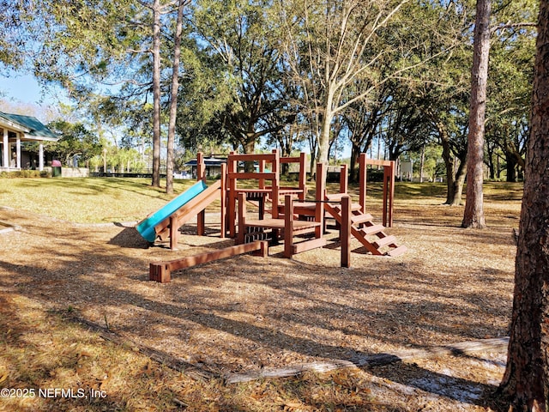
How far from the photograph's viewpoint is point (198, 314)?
4.13 metres

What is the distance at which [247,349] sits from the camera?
10.7 ft

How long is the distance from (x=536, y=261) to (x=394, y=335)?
1.66m

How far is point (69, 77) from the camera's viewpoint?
9062 mm

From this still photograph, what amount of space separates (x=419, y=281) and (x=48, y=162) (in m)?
49.1

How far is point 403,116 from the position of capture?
3067cm

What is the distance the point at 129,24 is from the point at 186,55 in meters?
3.57

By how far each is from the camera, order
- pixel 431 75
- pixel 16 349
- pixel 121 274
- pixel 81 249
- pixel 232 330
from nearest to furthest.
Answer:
pixel 16 349, pixel 232 330, pixel 121 274, pixel 81 249, pixel 431 75

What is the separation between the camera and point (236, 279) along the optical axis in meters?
5.65

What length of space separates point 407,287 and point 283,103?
24.7 meters

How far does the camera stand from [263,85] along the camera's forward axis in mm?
27625

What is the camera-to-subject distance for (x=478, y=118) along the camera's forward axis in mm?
10727

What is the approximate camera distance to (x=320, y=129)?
65.9ft

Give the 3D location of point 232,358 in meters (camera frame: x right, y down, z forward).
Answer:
(-0.34, 1.20, 3.11)

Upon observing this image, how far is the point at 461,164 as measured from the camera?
19.8 m

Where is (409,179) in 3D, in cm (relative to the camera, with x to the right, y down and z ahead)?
(1636, -317, 4756)

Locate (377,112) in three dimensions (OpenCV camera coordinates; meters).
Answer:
(7.79, -7.07, 29.86)

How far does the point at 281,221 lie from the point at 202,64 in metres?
16.6

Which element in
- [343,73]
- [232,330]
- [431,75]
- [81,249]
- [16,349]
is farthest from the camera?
[343,73]

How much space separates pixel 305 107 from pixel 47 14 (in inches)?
573

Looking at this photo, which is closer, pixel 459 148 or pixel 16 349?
pixel 16 349

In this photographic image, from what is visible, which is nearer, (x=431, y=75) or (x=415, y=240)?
(x=415, y=240)

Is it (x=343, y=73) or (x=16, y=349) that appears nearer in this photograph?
(x=16, y=349)
